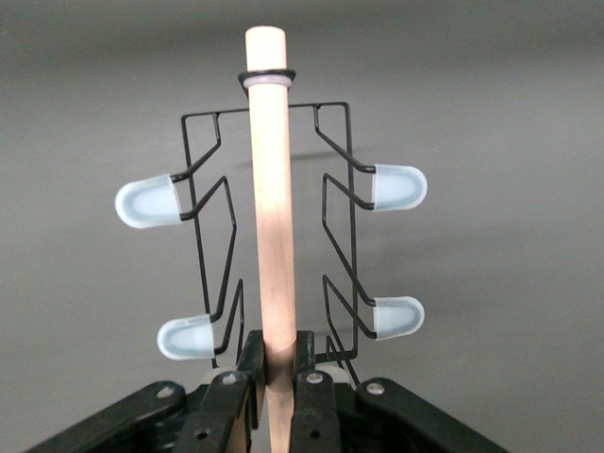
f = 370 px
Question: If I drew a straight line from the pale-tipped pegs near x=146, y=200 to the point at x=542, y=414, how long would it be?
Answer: 61 cm

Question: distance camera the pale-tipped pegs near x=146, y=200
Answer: 15 cm

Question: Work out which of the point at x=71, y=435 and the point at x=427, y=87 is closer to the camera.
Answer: the point at x=71, y=435

